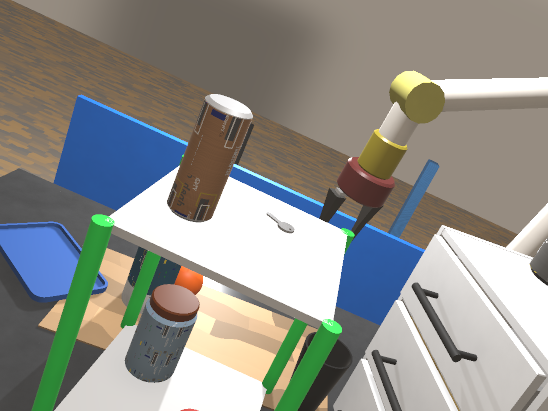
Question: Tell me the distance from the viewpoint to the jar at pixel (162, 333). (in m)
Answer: 0.729

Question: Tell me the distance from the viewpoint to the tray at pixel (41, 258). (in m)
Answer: 0.935

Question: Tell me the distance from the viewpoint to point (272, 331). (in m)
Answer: 1.006

